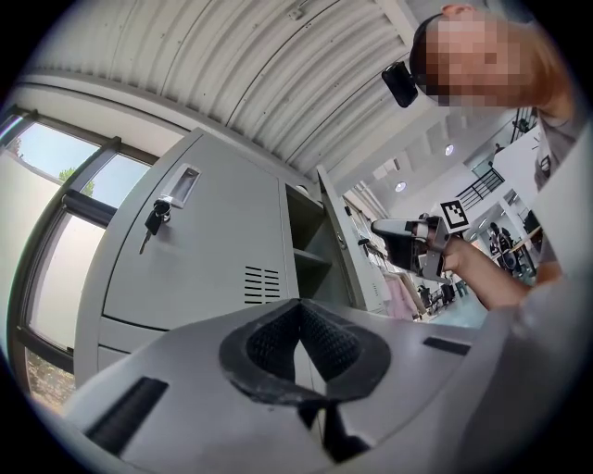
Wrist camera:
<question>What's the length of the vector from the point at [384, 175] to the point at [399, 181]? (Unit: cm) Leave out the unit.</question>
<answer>97.5</answer>
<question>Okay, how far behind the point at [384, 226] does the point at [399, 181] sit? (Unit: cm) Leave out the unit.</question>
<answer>444.2</answer>
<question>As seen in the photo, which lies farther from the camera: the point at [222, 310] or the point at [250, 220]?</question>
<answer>point at [250, 220]</answer>
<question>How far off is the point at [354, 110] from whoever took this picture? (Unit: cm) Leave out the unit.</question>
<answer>107.6</answer>
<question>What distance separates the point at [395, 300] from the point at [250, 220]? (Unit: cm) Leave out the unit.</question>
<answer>159.4</answer>
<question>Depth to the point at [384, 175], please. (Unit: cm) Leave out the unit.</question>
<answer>442.0</answer>
